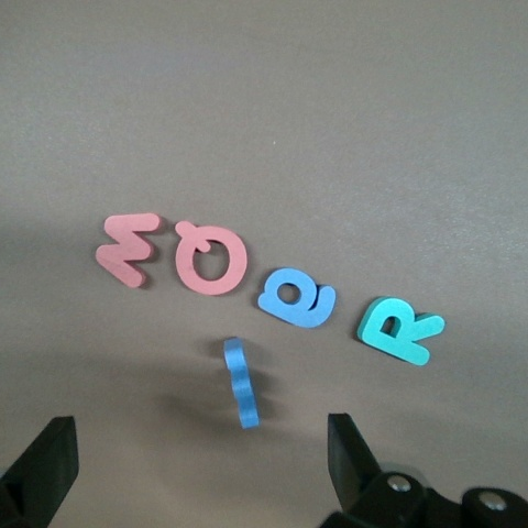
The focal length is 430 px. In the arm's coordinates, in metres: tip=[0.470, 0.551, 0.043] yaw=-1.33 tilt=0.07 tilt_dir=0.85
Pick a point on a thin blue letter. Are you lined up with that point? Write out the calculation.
Thin blue letter: at (240, 381)
Going straight down, the gripper lands at: (211, 385)
Gap right in the picture ≈ 0.015 m
Gap up in the picture ≈ 0.009 m
Picture right, in the arm's axes = (cos(yaw), sin(yaw)) = (cos(-1.33), sin(-1.33)) = (0.238, -0.971)
Picture up, in the arm's axes = (-sin(yaw), cos(yaw)) = (0.971, 0.238)
Move = gap right × picture right + gap up × picture up = 0.015 × (0.238, -0.971) + 0.009 × (0.971, 0.238) = (0.012, -0.012) m
New position = tip + move = (0.470, 0.551) + (0.012, -0.012) = (0.482, 0.539) m
Length of the move = √(0.012² + (-0.012)²) = 0.017 m
Lined up (within 0.02 m)? 0.017 < 0.02, so yes
